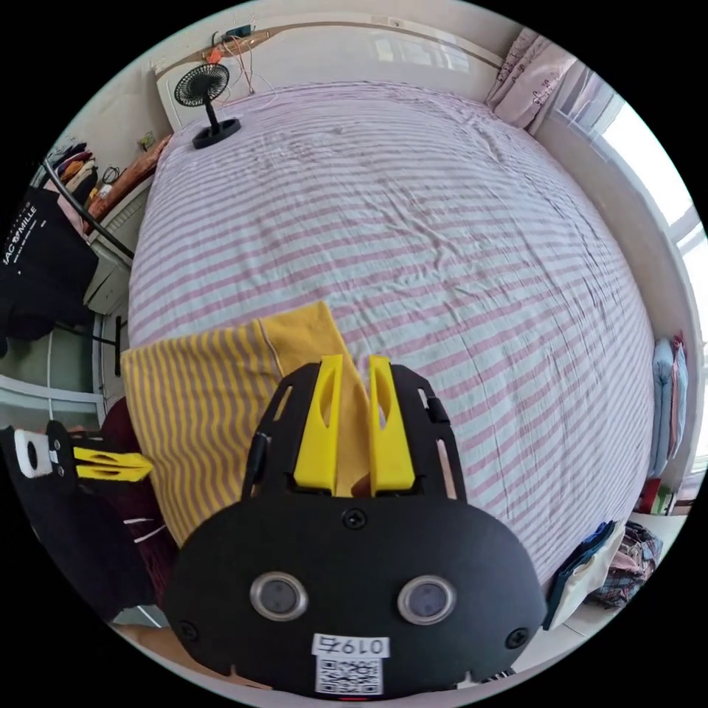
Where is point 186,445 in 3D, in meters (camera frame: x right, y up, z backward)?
(-0.287, -0.147, -0.260)

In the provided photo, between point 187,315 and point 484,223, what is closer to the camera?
point 187,315

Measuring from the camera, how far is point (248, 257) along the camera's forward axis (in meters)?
0.367

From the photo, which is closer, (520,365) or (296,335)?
(296,335)

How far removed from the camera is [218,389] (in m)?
0.286

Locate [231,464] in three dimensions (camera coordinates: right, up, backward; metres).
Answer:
(-0.200, -0.171, -0.268)

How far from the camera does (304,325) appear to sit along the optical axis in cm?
31.0

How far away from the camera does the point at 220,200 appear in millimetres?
394

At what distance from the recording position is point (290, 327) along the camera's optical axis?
30.6 cm

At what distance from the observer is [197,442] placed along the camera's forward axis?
0.266 m

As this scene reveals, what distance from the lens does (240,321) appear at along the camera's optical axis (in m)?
0.340

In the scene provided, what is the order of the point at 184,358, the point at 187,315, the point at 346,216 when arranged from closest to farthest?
the point at 184,358, the point at 187,315, the point at 346,216

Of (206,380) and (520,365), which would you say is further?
(520,365)

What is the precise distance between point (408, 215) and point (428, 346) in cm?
32.4

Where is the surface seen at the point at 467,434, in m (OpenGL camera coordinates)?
(0.198, -0.136, -0.322)

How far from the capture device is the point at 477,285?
38.8 centimetres

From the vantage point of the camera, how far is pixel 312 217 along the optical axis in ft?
1.285

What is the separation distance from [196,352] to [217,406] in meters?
0.098

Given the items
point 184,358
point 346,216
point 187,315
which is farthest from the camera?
point 346,216

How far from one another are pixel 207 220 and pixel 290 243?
27.6cm

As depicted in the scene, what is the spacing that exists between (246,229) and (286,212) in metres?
0.100

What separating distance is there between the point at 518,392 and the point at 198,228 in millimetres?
836

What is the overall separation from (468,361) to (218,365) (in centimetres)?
43.5
